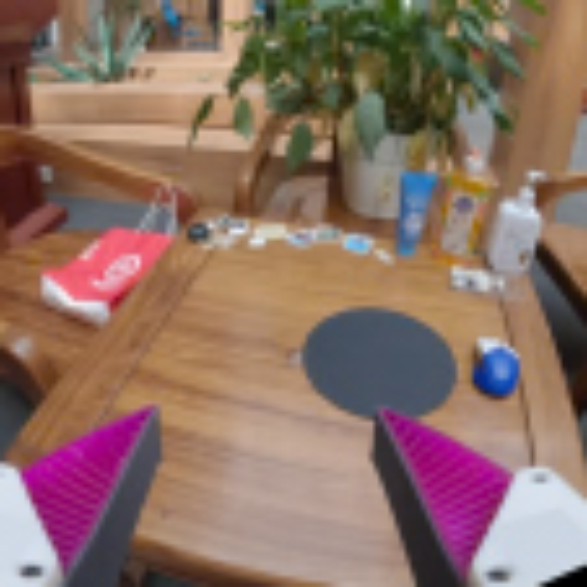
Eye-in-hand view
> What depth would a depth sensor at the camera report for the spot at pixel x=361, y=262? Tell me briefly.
I'd say 80.9 centimeters.
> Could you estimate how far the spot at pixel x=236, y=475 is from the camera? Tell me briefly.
I'd say 45.8 centimeters.
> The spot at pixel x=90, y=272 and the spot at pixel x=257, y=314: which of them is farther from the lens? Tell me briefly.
Probably the spot at pixel x=90, y=272.
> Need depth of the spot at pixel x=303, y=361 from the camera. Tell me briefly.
Estimated at 60.3 centimeters.
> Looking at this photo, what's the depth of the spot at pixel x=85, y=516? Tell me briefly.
The spot at pixel x=85, y=516 sits about 9.1 centimeters away.
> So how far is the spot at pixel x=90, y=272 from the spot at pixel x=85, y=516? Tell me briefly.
About 95.1 centimeters.
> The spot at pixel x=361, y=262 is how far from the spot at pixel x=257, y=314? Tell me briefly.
My estimate is 23.7 centimeters.
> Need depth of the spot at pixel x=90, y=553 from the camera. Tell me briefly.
Close to 8.1 centimeters.
